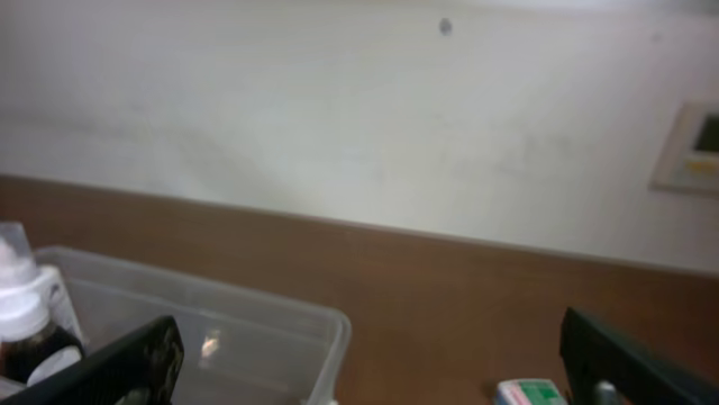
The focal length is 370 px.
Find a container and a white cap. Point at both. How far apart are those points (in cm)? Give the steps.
Container: pixel (265, 341), depth ≈ 32.2 cm
White cap: pixel (24, 309), depth ≈ 25.8 cm
Difference in the image plane ≈ 16.4 cm
Depth difference = 32.2 − 25.8 = 6.4 cm
Straight-line distance = √(difference in the image plane² + depth difference²) = √(16.4² + 6.4²) = 17.6 cm
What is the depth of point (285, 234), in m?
0.625
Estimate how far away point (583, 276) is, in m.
0.574
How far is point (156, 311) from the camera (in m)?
0.346
